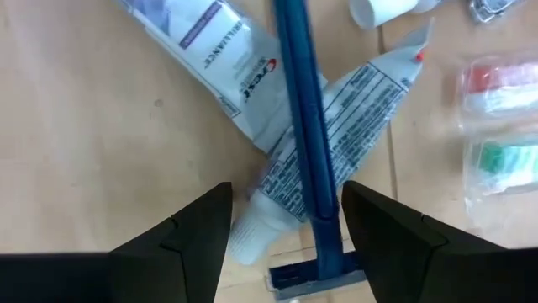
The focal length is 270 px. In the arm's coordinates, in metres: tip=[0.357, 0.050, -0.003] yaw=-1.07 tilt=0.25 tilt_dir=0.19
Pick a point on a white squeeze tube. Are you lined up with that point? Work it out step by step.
White squeeze tube: at (223, 47)
Where the gripper would land: (293, 198)
Error right in the picture ~ -0.026 m
Error up in the picture ~ 0.054 m
Picture right, in the arm's axes = (cos(yaw), sin(yaw)) = (cos(-1.07), sin(-1.07)) = (0.480, -0.877)
Picture up, in the arm's axes = (-sin(yaw), cos(yaw)) = (0.877, 0.480)
Move = error right * picture right + error up * picture up = -0.026 * (0.480, -0.877) + 0.054 * (0.877, 0.480) = (0.035, 0.049) m
Target = tip + move = (0.357, 0.050) + (0.035, 0.049) = (0.392, 0.099) m
Distance to move = sqrt(0.035**2 + 0.049**2) = 0.060 m
Lined up (within 0.02 m)? 0.060 >= 0.02, so no
